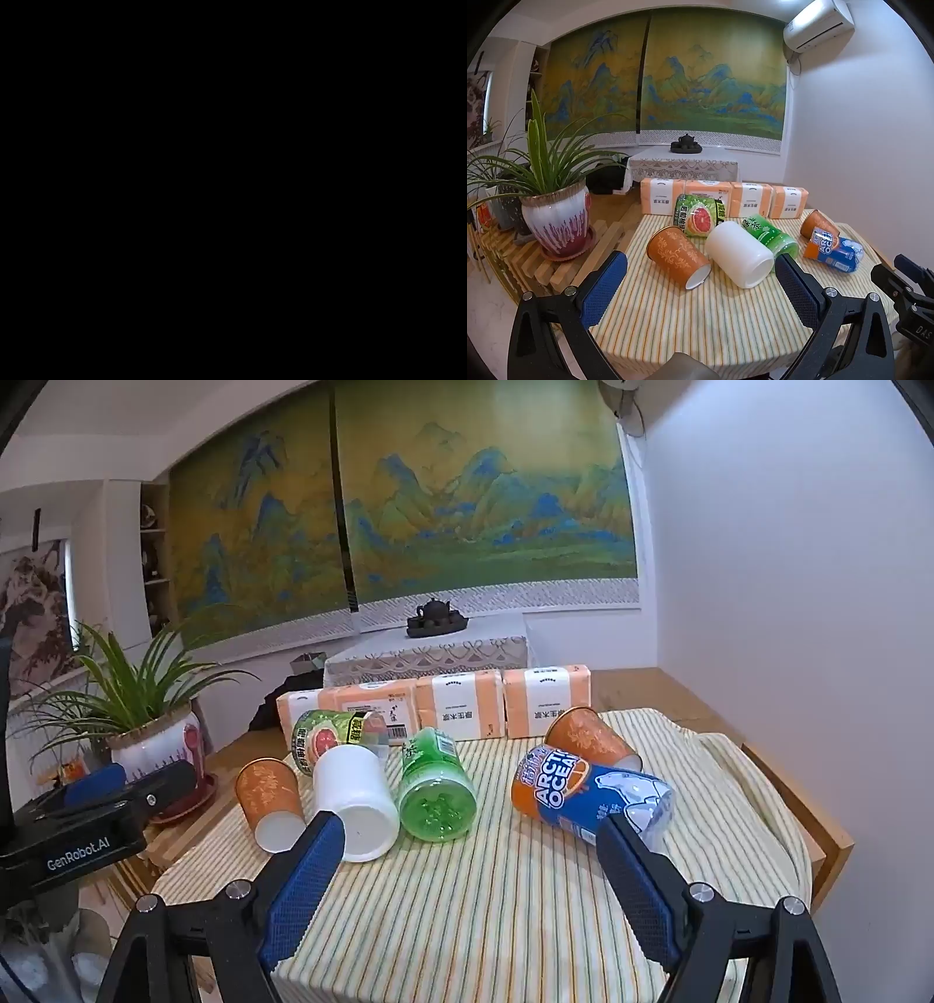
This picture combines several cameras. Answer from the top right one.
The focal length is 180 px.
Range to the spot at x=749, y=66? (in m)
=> Approximately 1.393 meters
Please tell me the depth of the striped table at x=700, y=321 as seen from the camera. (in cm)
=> Approximately 19.2 centimeters
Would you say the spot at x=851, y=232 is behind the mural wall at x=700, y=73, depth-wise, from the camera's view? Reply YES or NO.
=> NO
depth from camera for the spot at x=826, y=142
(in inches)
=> Approximately 43.0 inches
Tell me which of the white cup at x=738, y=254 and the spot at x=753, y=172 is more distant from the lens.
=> The spot at x=753, y=172
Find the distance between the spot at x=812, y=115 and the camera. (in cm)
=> Approximately 123.6 centimeters
